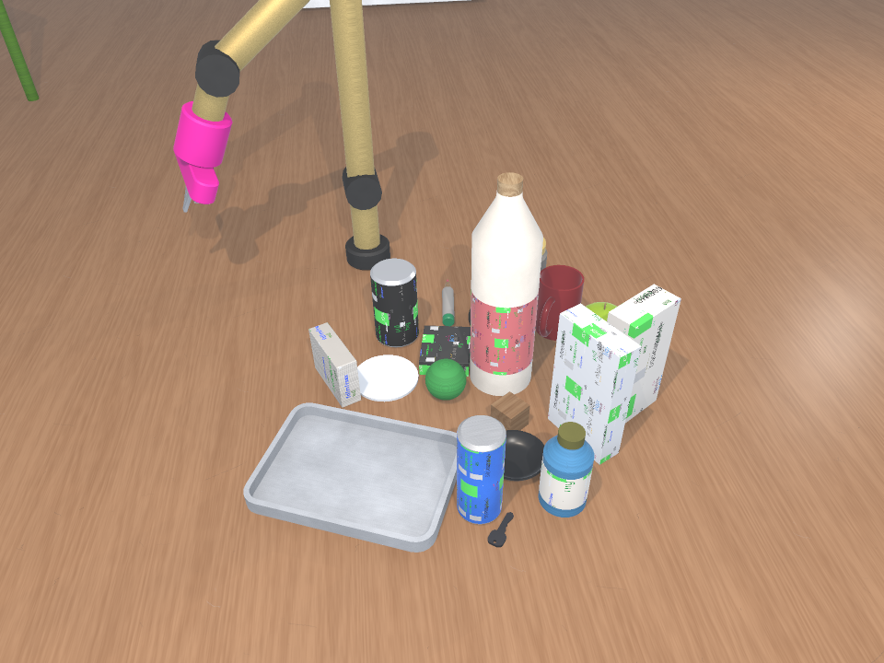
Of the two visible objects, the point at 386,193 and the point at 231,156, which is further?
the point at 231,156

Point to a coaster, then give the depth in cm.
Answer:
(387, 378), 102.3 cm

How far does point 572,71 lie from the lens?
1975 millimetres

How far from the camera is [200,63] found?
3.152ft

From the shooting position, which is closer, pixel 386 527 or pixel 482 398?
pixel 386 527

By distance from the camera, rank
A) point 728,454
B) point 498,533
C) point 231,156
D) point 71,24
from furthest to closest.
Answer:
point 71,24 > point 231,156 > point 728,454 > point 498,533

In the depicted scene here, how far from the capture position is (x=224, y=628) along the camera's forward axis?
2.426 feet

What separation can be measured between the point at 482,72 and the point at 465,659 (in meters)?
1.644

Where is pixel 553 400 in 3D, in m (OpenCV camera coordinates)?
(0.145, 0.089, 0.931)

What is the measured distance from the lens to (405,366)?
3.414 ft

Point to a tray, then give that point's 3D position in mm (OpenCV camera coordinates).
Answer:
(357, 476), at (-104, 180, 887)

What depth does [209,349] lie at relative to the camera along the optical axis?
1083mm

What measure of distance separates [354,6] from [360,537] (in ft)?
2.301

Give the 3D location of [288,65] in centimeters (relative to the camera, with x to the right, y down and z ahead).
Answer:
(-43.7, -75.7, 204.1)

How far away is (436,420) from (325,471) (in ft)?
0.541

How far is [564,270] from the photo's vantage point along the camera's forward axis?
1.081m

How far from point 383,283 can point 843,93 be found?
58.24 inches

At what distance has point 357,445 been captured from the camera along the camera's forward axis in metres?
0.927

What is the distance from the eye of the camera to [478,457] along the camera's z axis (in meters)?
0.755
